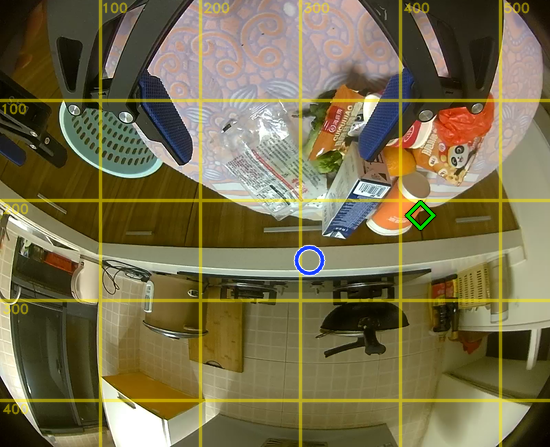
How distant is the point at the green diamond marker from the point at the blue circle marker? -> Approx. 11.4 inches.
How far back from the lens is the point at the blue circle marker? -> Approx. 16.6 inches.
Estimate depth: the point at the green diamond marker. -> Approx. 16.3 inches.
